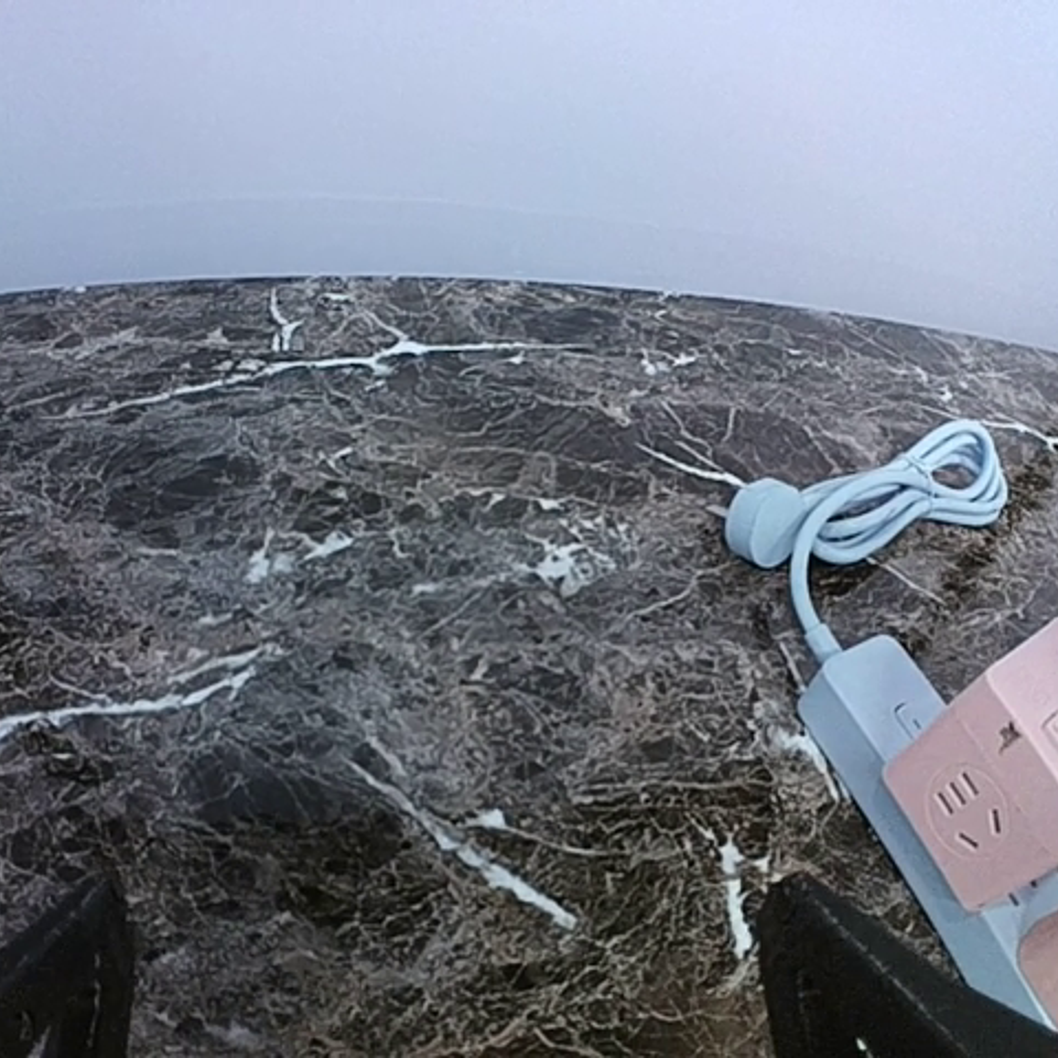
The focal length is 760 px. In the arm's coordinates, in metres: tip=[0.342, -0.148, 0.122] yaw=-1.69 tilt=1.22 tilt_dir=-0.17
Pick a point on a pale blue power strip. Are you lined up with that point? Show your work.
Pale blue power strip: at (876, 717)
Spot straight below the gripper: (399, 1038)
Offset right in the image ~ 0.149 m
Offset up in the image ~ 0.083 m
Image right, in the arm's axes = (cos(yaw), sin(yaw)) = (cos(-1.69), sin(-1.69)) = (-0.119, -0.993)
Image up, in the arm's axes = (-sin(yaw), cos(yaw)) = (0.993, -0.119)
Move = offset right * image right + offset up * image up = 0.149 * (-0.119, -0.993) + 0.083 * (0.993, -0.119) = (0.065, -0.158) m
New position = tip + move = (0.342, -0.148) + (0.065, -0.158) = (0.407, -0.306) m
Length of the move = sqrt(0.065**2 + (-0.158)**2) = 0.171 m
Lined up (within 0.02 m)? 0.171 >= 0.02, so no
